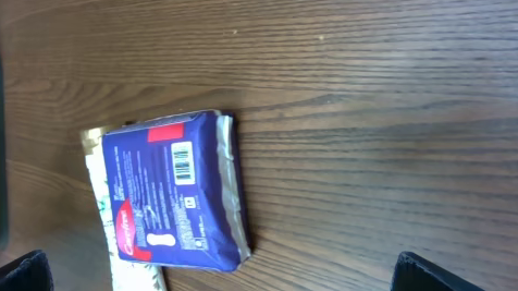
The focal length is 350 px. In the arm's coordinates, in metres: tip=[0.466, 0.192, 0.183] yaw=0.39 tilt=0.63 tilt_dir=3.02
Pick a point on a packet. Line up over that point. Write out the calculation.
Packet: at (139, 289)
Going straight down, the gripper lands at: (361, 159)
Offset right in the image ≈ -0.206 m
Offset up in the image ≈ -0.156 m
Image right, in the arm's axes = (cos(yaw), sin(yaw)) = (cos(0.39), sin(0.39)) = (0.925, 0.380)
Image up, in the arm's axes = (-sin(yaw), cos(yaw)) = (-0.380, 0.925)
Move = offset right × image right + offset up × image up = -0.206 × (0.925, 0.380) + (-0.156) × (-0.380, 0.925) = (-0.131, -0.223) m
Goal = tip + move = (0.466, 0.192) + (-0.131, -0.223) = (0.335, -0.031) m
Length of the move = √((-0.131)² + (-0.223)²) = 0.259 m
Lined up already (within 0.02 m)? 0.259 ≥ 0.02, so no
